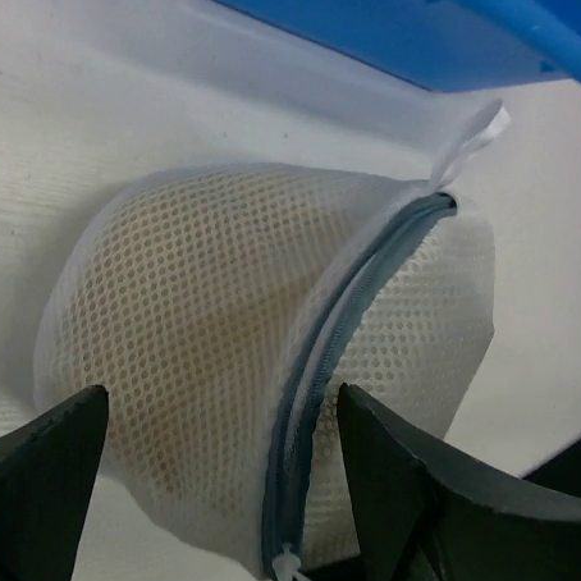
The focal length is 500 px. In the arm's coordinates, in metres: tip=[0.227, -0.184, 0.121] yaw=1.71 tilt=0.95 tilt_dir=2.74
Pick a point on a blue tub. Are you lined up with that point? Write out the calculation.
Blue tub: pixel (440, 44)
Spot straight below the gripper: (229, 392)
Gap right in the picture ≈ 0.171 m
Gap up in the picture ≈ 0.163 m
Picture right, in the arm's axes = (cos(yaw), sin(yaw)) = (cos(1.71), sin(1.71)) = (-0.139, 0.990)
Picture up, in the arm's axes = (-sin(yaw), cos(yaw)) = (-0.990, -0.139)
Move = gap right · picture right + gap up · picture up = 0.171 · (-0.139, 0.990) + 0.163 · (-0.990, -0.139) = (-0.185, 0.147) m
Target = tip + move = (0.227, -0.184) + (-0.185, 0.147) = (0.042, -0.037) m
Distance to move = √((-0.185)² + 0.147²) = 0.236 m
Lined up (within 0.02 m)? 0.236 ≥ 0.02, so no
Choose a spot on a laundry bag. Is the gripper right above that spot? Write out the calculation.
Laundry bag: pixel (232, 292)
Spot straight below the gripper: (229, 392)
Gap right in the picture ≈ 0.006 m
Gap up in the picture ≈ 0.029 m
Picture right, in the arm's axes = (cos(yaw), sin(yaw)) = (cos(1.71), sin(1.71)) = (-0.139, 0.990)
Picture up, in the arm's axes = (-sin(yaw), cos(yaw)) = (-0.990, -0.139)
Move = gap right · picture right + gap up · picture up = 0.006 · (-0.139, 0.990) + 0.029 · (-0.990, -0.139) = (-0.030, 0.002) m
Target = tip + move = (0.227, -0.184) + (-0.030, 0.002) = (0.197, -0.182) m
Distance to move = √((-0.030)² + 0.002²) = 0.030 m
Lined up (within 0.02 m)? 0.030 ≥ 0.02, so no
